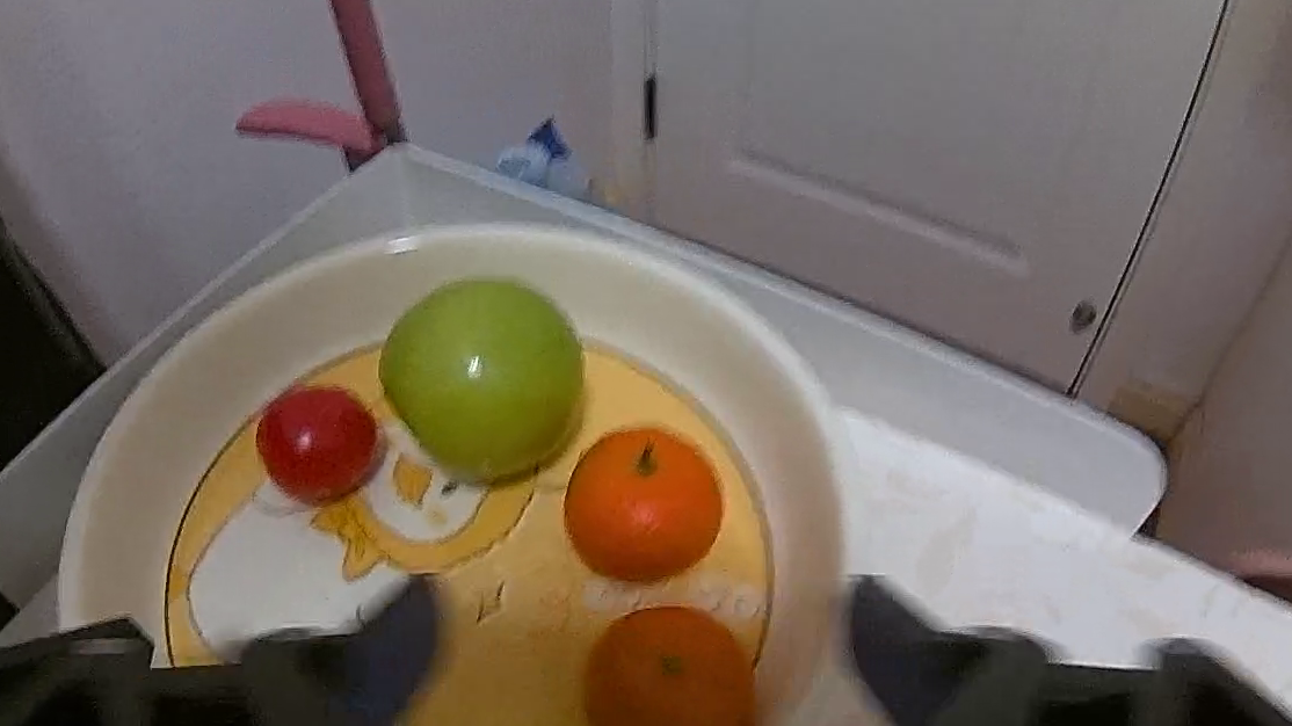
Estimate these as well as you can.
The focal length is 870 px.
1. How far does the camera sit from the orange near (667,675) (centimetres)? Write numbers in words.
Seventeen centimetres.
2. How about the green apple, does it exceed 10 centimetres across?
No.
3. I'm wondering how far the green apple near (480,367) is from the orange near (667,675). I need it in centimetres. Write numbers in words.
Nine centimetres.
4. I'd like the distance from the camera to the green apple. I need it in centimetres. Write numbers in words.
Twenty-one centimetres.
